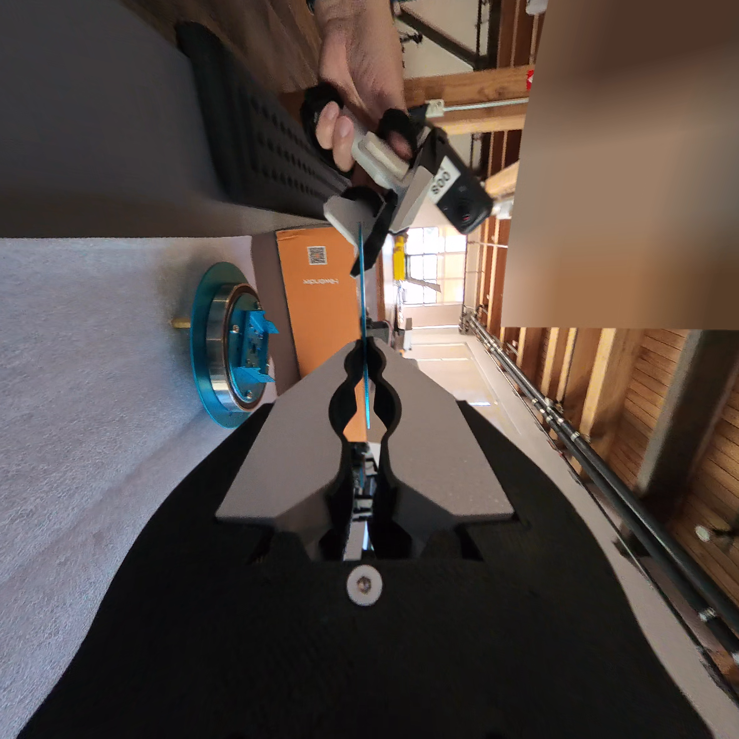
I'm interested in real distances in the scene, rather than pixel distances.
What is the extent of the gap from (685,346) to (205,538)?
3.54 metres

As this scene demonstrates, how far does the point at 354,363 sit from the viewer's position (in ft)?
0.39

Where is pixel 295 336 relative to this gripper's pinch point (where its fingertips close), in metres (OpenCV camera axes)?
(-0.090, -0.028, 0.234)

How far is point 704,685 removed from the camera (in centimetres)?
237.8

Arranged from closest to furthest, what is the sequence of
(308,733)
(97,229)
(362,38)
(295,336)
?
(308,733) → (97,229) → (362,38) → (295,336)

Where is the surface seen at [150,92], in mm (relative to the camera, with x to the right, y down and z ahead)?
(-121, -154, 172)

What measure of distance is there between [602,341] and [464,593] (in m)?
4.53

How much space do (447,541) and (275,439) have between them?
1.91 inches

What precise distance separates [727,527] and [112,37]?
13.578 ft

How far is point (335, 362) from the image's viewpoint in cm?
11.5

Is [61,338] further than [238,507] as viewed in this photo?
Yes

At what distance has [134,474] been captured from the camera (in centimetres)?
15.4

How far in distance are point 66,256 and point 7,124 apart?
0.04 meters

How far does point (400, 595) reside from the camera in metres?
0.05

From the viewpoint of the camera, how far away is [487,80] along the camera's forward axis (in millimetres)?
2045

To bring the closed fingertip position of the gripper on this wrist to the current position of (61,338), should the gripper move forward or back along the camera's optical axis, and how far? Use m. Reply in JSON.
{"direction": "back", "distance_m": 0.032}

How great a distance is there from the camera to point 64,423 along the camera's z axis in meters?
0.12

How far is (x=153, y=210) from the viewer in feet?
0.56

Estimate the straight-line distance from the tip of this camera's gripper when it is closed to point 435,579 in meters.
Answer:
0.11

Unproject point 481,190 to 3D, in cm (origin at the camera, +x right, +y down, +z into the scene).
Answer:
(11.0, -17.5, 30.4)

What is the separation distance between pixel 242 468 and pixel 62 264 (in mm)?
122

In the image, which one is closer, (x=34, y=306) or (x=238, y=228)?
(x=34, y=306)

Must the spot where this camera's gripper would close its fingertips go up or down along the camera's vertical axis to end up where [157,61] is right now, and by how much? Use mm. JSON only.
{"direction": "up", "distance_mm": 163}

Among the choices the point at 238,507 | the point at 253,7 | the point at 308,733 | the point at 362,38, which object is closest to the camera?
the point at 308,733

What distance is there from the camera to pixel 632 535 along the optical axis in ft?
10.44

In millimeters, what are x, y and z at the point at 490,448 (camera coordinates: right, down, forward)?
(31, 20, 80)

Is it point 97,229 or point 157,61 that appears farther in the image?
point 157,61
